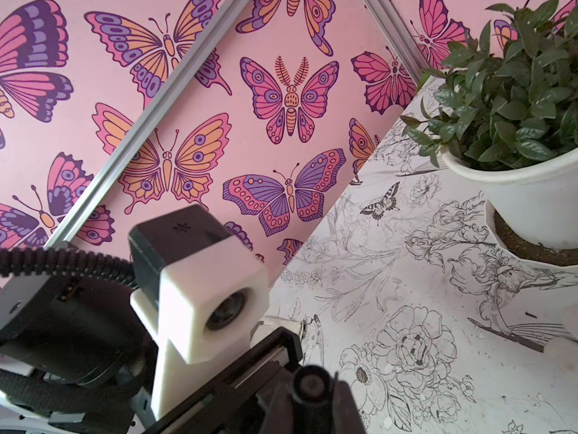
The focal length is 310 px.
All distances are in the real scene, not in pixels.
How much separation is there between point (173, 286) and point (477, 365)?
344 millimetres

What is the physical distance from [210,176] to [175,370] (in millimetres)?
580

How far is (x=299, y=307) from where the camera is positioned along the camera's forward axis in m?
0.59

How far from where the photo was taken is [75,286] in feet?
0.52

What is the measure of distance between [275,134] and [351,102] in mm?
191

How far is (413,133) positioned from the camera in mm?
295

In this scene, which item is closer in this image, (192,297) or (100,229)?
(192,297)

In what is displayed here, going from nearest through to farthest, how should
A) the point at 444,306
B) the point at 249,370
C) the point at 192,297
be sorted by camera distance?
the point at 192,297 < the point at 249,370 < the point at 444,306

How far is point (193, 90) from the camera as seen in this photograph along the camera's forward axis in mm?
618

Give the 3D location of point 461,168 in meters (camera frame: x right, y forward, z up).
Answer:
(0.161, 0.278, 0.042)

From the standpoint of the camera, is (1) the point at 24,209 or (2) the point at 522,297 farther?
(1) the point at 24,209

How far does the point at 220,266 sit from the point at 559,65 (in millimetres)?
276

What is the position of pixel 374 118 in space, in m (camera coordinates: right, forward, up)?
(0.210, 0.743, 0.221)

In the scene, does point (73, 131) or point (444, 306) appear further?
point (73, 131)

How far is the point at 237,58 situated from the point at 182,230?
1.936 ft

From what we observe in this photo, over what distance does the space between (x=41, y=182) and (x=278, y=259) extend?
49.0 cm

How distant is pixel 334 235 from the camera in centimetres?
63.2

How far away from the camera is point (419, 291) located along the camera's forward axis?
1.348 ft

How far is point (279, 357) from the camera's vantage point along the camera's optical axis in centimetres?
17.0

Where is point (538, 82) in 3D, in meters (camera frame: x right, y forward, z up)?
(0.182, 0.216, 0.091)

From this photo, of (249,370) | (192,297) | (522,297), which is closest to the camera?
(192,297)

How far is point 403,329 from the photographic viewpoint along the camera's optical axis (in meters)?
0.40

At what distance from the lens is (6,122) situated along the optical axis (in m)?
0.56
